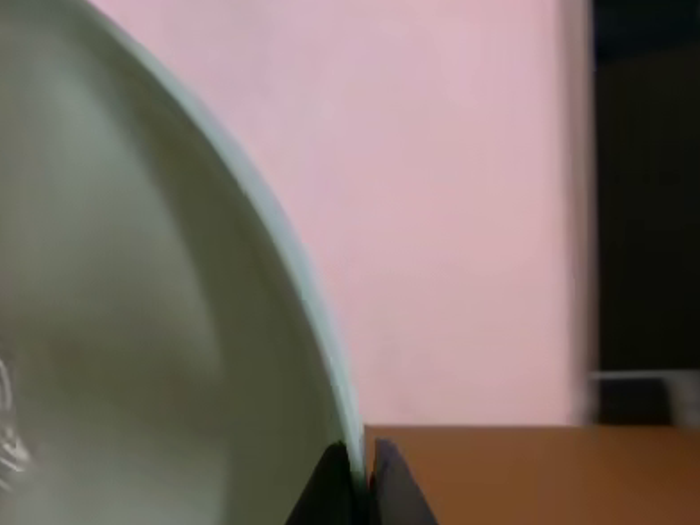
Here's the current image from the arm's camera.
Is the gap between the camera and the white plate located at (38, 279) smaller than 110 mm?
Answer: nope
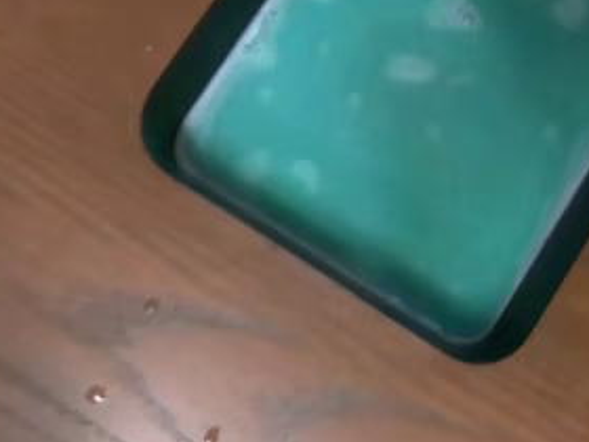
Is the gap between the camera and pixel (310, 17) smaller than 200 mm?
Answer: nope
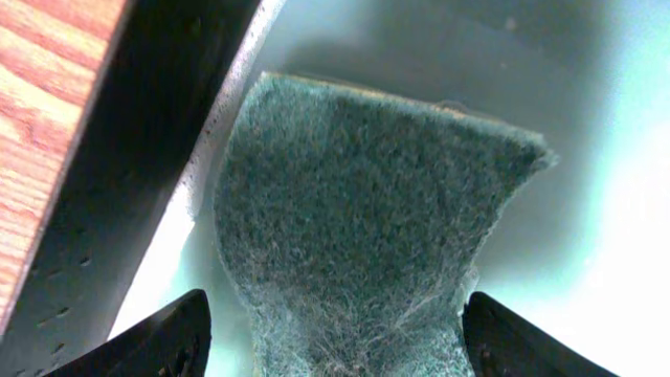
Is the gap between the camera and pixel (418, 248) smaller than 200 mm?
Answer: yep
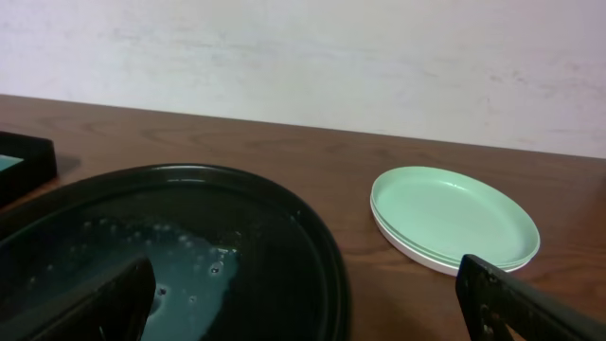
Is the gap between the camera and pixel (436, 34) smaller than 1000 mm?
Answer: yep
